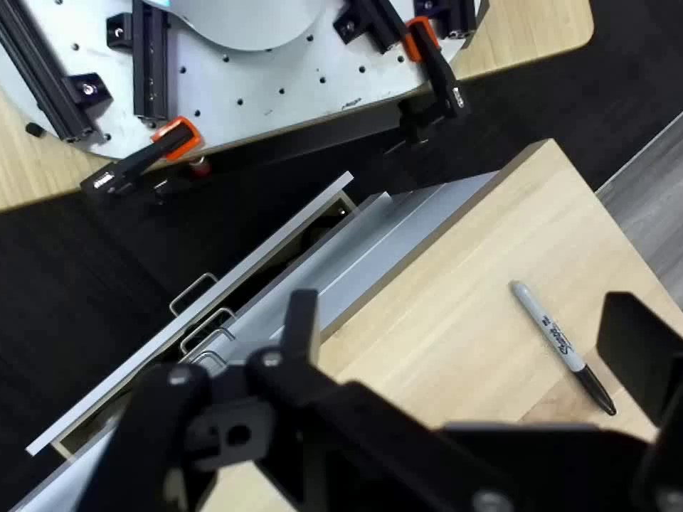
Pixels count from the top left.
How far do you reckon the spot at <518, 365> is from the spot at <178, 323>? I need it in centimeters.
75.5
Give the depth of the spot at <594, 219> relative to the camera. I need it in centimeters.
40.6
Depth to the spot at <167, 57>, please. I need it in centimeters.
39.7
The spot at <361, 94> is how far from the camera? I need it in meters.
0.436
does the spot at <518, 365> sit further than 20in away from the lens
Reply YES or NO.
NO
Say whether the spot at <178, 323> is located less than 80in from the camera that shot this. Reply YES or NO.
YES
